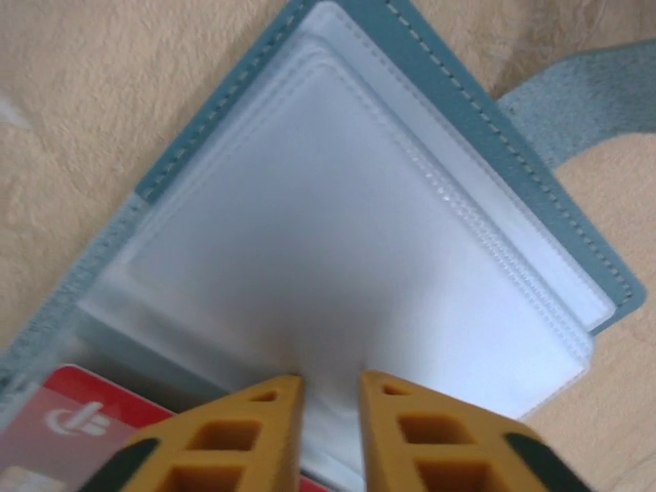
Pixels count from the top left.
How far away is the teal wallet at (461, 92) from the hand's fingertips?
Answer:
Looks like 2.8 in.
